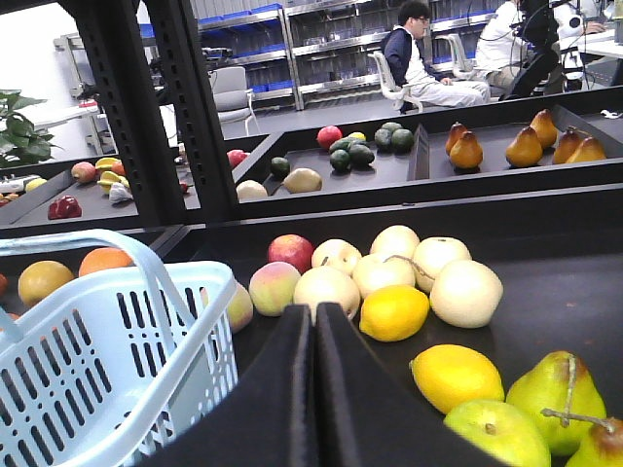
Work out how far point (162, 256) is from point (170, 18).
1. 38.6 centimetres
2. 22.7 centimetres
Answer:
1
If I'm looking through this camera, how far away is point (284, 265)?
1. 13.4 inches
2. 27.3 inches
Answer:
2
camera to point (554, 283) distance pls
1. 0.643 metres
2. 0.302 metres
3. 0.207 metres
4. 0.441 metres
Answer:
1
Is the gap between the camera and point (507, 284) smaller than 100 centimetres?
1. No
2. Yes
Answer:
2
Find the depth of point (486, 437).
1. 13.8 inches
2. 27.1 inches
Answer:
1
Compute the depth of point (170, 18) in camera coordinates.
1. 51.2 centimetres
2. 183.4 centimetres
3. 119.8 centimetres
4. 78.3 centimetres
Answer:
4
